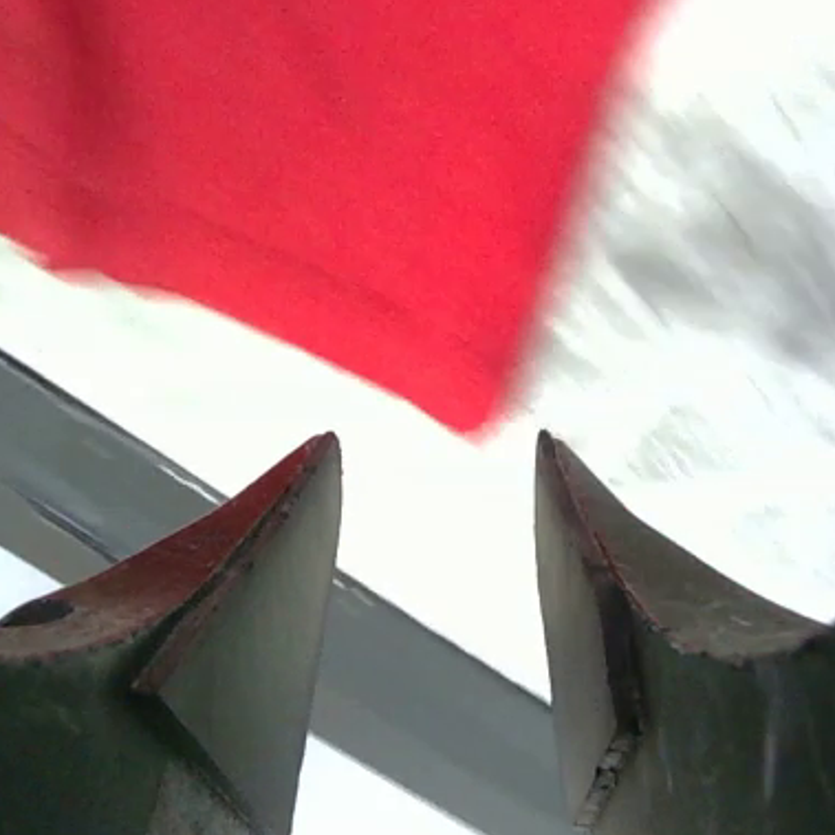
1. sideways offset the red cloth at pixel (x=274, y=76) vs gripper
Close to 3.5 cm left.
2. how far ahead along the gripper direction is the red cloth
7.7 cm ahead.
